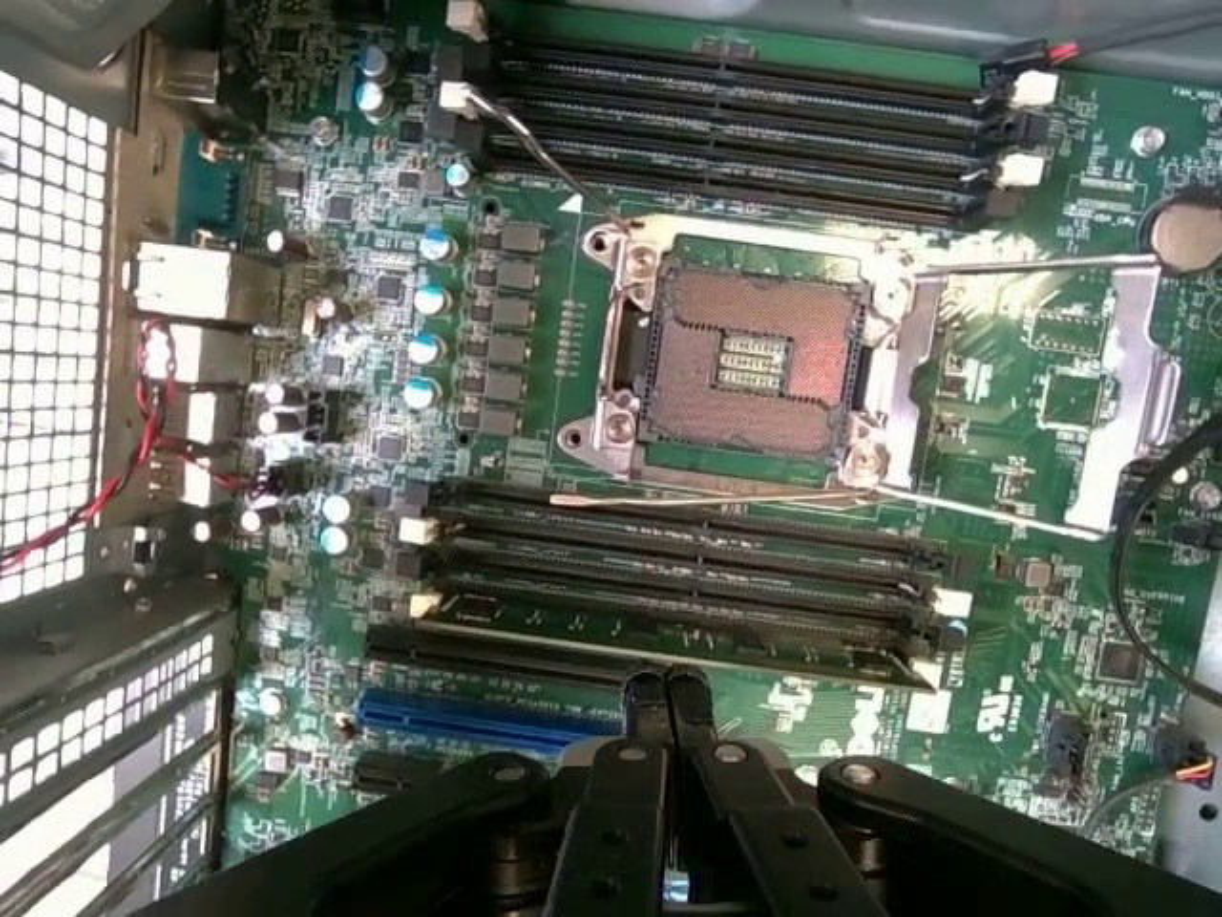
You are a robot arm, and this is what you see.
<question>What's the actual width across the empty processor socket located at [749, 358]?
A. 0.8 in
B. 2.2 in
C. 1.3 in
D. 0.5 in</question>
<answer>B.</answer>
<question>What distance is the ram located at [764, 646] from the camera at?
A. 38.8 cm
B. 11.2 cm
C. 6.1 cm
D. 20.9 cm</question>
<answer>D.</answer>
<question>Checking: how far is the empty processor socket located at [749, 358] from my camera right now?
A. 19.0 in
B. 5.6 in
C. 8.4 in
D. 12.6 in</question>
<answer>C.</answer>
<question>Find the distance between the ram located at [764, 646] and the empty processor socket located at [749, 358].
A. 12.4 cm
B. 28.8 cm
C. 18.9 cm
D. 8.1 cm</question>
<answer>D.</answer>
